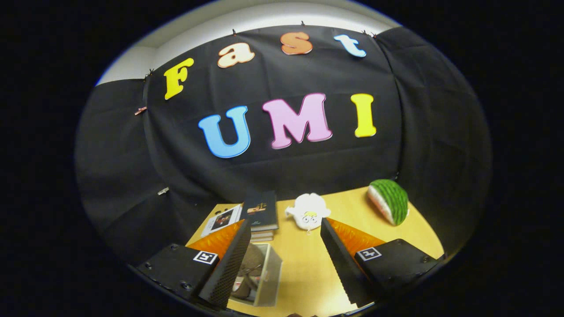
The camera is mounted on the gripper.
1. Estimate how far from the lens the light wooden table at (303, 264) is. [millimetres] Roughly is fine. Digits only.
396
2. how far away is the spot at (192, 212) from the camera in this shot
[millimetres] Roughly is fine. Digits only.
931
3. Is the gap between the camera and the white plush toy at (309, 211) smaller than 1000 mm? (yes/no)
yes
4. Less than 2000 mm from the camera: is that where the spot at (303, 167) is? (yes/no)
yes
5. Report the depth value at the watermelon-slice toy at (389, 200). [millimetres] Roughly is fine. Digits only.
452
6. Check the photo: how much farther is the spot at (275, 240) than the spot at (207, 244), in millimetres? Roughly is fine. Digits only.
464
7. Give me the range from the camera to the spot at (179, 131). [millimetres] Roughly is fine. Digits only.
771
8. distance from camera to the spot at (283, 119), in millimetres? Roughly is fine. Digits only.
760
